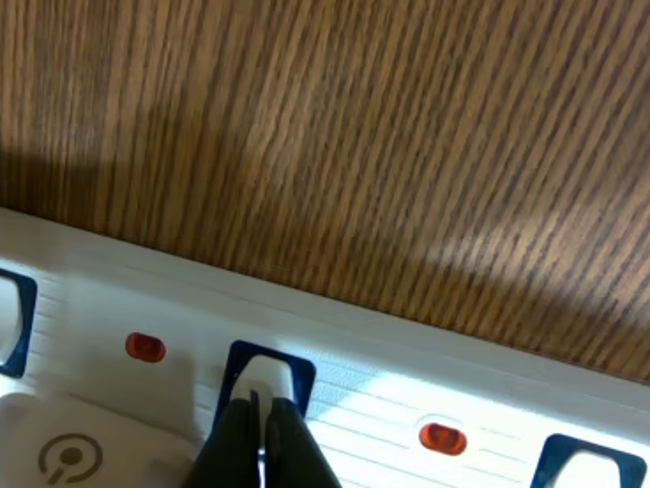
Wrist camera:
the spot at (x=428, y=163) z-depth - 10.0 cm
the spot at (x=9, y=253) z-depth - 10.3 cm
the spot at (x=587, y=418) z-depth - 10.0 cm
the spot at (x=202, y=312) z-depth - 10.3 cm
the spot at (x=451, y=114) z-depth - 9.5 cm
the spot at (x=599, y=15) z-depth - 8.5 cm
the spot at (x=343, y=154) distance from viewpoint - 10.1 cm
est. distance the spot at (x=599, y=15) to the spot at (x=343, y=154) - 4.3 cm
